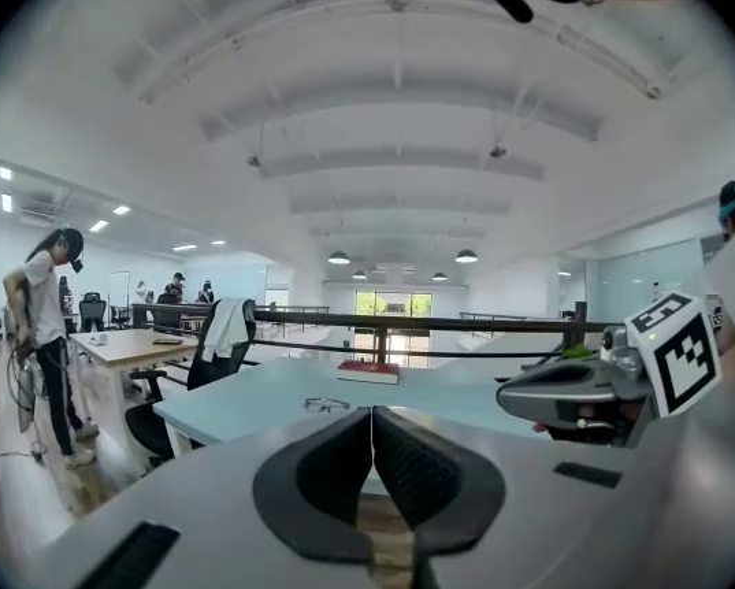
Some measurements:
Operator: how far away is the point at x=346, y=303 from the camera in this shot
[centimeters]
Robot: 673.7 cm
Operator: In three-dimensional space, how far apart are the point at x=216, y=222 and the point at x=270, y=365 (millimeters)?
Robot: 3430 mm
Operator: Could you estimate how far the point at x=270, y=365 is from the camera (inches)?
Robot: 39.7 in
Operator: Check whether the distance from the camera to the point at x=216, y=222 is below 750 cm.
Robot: yes
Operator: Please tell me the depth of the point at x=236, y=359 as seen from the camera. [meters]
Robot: 1.077 m
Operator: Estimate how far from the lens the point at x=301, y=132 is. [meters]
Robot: 2.820 m
